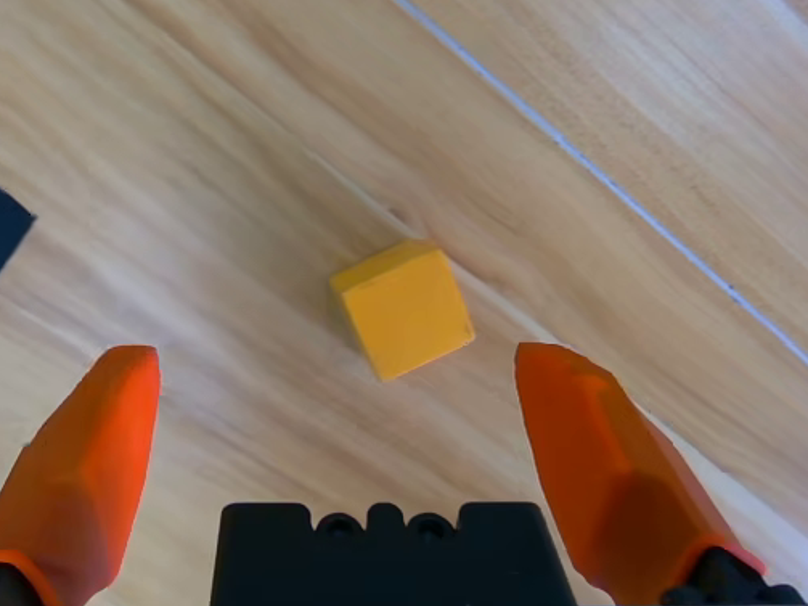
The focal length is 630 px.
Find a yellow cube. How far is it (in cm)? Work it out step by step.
Pixel: (400, 298)
Endpoints: (356, 330), (456, 283)
Span in pixels = √((456 − 356)² + (330 − 283)²) = 110 px
Real span ≈ 4.0 cm
Distance from the camera = focal length × real span ÷ span in pixels = 630 × 4.0 ÷ 110 = 22.9 cm
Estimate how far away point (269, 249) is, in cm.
26.0
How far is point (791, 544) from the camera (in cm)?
31.6
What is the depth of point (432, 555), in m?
0.075
